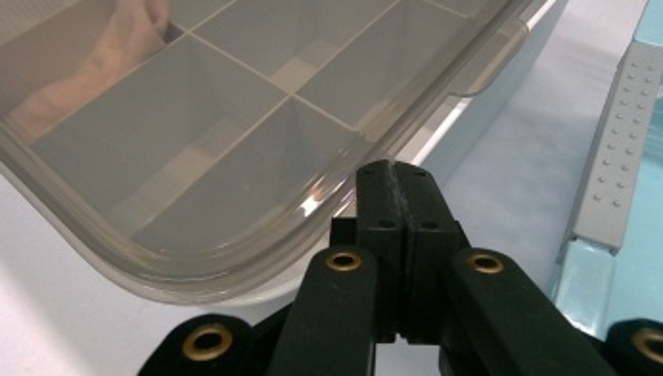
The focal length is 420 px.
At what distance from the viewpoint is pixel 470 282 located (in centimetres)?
6.5

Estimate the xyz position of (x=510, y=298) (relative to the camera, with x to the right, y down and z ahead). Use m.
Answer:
(0.027, 0.017, 0.062)

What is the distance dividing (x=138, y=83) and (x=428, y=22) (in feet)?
0.435

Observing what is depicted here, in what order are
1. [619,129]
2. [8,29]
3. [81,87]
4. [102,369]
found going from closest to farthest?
1. [619,129]
2. [102,369]
3. [81,87]
4. [8,29]

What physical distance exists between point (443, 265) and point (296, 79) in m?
0.184

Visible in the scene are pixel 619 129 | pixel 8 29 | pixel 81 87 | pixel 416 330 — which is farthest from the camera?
pixel 8 29

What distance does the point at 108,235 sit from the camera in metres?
0.116

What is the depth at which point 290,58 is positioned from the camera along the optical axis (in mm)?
242

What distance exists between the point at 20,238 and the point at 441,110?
0.654ft

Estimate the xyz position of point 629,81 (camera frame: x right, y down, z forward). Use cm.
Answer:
(9.0, -3.2, 11.9)

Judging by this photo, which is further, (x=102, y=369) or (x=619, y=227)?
(x=102, y=369)

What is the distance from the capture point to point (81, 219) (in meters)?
0.118

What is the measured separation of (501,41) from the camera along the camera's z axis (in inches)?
5.46

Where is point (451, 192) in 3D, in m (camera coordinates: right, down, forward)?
(0.058, 0.002, 0.197)

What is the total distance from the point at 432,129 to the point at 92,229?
9.6 cm

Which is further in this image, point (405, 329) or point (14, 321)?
point (14, 321)

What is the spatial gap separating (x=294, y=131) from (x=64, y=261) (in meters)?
0.123

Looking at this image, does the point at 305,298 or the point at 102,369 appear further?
the point at 102,369

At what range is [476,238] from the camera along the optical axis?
0.604ft

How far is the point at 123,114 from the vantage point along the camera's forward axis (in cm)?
18.1

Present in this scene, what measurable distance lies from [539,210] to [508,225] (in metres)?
0.018

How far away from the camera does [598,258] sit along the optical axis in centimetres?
9.2

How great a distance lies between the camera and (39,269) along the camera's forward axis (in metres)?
0.193
